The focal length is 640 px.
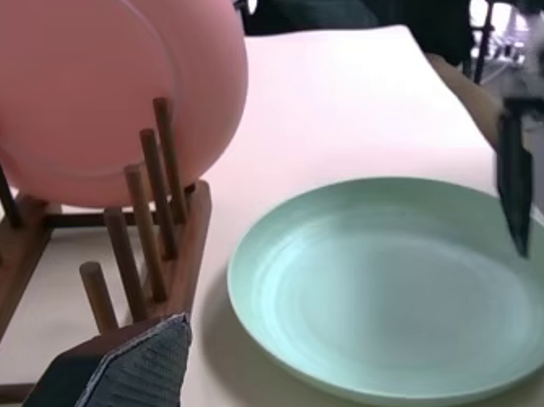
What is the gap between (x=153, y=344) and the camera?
90 millimetres

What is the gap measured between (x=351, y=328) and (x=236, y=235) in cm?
11.3

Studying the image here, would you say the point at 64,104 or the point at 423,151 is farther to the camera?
the point at 423,151

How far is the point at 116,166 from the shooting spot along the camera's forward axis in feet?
1.28

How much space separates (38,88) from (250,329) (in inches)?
6.91

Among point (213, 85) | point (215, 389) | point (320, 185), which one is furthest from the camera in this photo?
point (320, 185)

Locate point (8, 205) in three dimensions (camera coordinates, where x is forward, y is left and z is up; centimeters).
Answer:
(39.4, 15.2, -0.2)

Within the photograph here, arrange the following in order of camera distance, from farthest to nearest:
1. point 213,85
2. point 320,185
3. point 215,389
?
point 320,185, point 213,85, point 215,389

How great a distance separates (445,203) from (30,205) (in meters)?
0.27

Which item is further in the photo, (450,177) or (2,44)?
(450,177)

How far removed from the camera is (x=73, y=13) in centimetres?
34.3

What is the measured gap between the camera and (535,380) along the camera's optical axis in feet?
0.95

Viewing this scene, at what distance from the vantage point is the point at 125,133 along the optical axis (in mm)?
378

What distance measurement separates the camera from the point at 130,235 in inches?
16.41

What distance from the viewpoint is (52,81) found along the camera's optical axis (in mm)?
362

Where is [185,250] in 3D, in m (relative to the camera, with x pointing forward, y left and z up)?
(0.374, 0.048, -0.028)

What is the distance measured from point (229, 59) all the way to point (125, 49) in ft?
0.17

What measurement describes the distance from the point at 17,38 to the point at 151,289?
0.14m

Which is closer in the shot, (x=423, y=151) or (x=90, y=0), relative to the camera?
(x=90, y=0)

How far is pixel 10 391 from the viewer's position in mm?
291

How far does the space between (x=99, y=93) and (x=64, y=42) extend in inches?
1.17

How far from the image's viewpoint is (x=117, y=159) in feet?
1.27

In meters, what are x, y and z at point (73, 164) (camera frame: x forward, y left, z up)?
(0.389, 0.113, 0.021)
